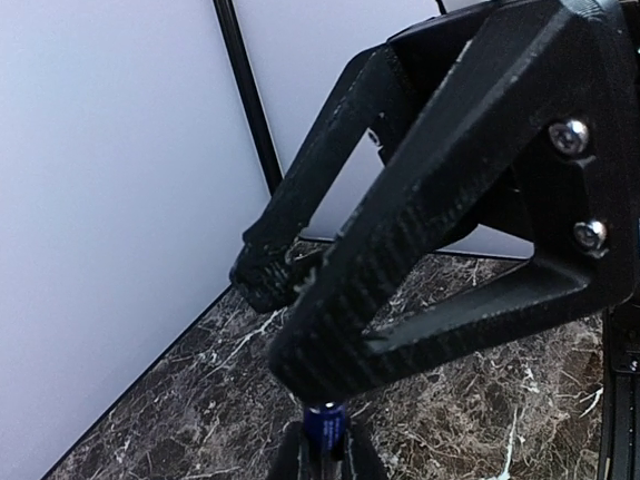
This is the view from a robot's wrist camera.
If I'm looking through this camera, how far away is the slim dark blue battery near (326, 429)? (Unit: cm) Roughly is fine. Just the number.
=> 8
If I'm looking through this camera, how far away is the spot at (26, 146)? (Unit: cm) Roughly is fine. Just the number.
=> 44
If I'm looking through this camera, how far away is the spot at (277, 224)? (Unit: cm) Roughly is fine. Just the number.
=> 10
